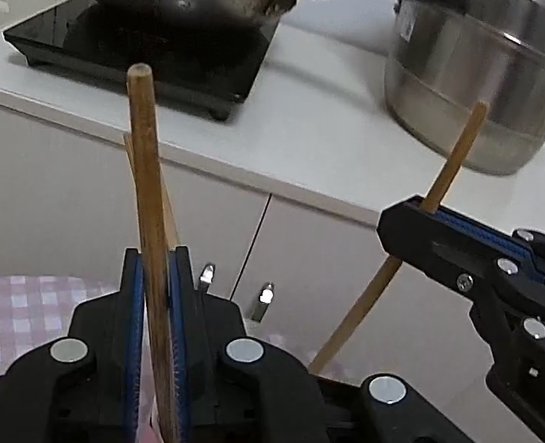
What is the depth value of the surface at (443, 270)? about 0.132 m
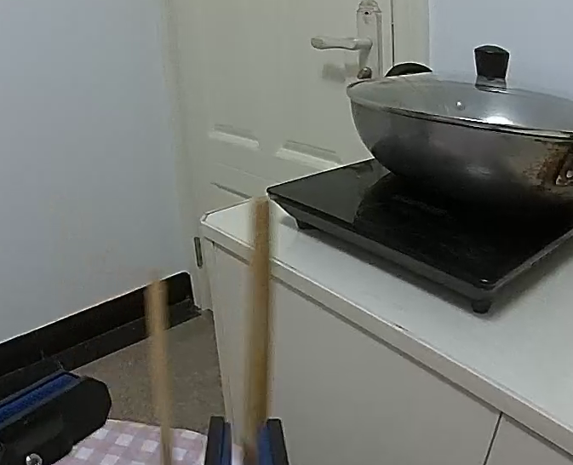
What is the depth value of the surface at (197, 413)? about 1.387 m
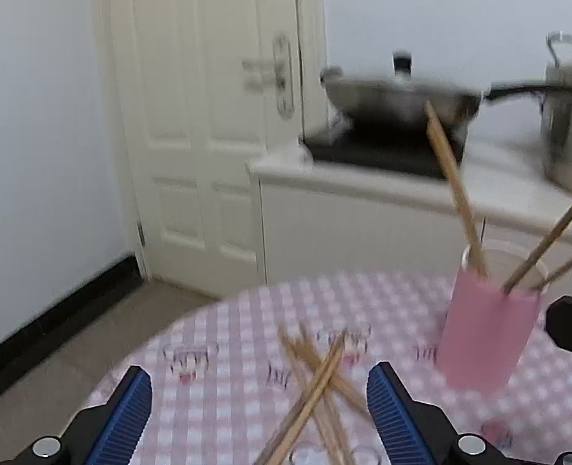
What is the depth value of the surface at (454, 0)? about 0.772 m
